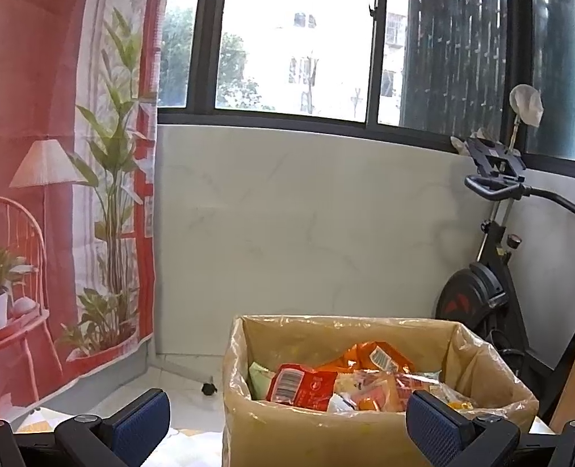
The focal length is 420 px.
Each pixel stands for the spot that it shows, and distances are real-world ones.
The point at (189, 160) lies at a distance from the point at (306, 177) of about 47.5 cm.
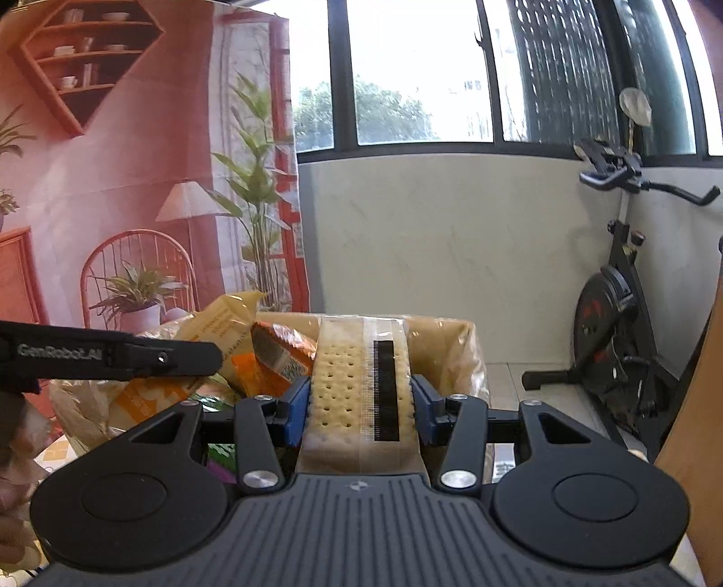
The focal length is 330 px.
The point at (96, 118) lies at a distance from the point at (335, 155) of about 113.0 cm.
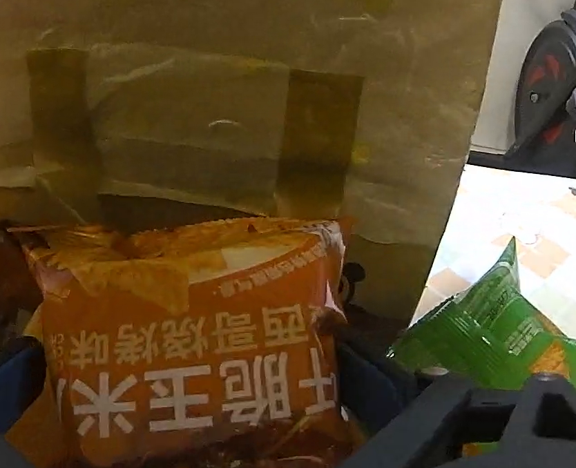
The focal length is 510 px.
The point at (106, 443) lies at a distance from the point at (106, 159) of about 14.6 cm.
